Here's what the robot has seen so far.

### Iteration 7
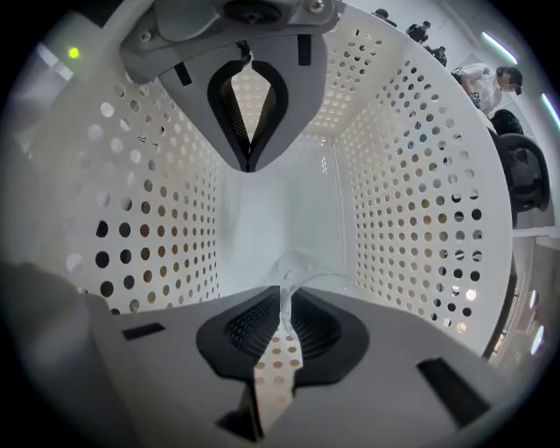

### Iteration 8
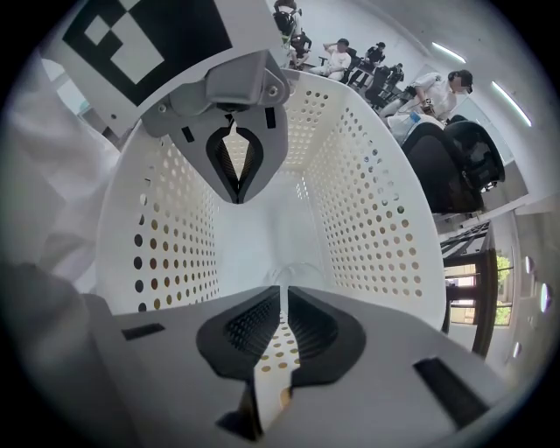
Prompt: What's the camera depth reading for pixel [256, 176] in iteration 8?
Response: About 11.4 cm.

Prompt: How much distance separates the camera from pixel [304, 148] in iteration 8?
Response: About 27.6 cm.

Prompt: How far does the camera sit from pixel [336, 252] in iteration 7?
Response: About 23.9 cm.

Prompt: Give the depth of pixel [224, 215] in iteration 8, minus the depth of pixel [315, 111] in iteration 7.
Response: 22.2 cm.

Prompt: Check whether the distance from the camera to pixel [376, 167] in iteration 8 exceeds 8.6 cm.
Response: Yep.

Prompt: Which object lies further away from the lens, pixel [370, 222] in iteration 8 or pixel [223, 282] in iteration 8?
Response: Pixel [223, 282] in iteration 8.

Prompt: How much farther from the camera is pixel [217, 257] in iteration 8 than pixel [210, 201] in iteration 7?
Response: 6.2 cm.

